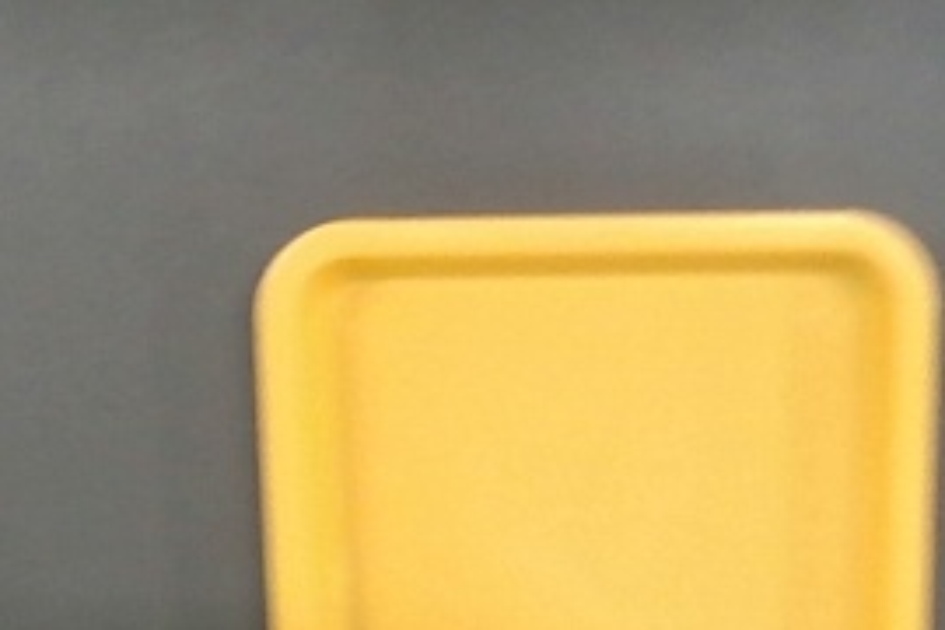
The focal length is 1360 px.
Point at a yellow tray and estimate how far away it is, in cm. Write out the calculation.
Location: (596, 474)
Edge pixels: (271, 609), (925, 609)
Size in pixels = 925 - 271 = 654 px
Actual size ≈ 26.8 cm
Distance = focal length × actual size / size in pixels = 1360 × 26.8 / 654 = 55.7 cm
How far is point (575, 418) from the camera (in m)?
0.569
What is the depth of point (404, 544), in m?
0.581
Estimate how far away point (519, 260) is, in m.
0.543
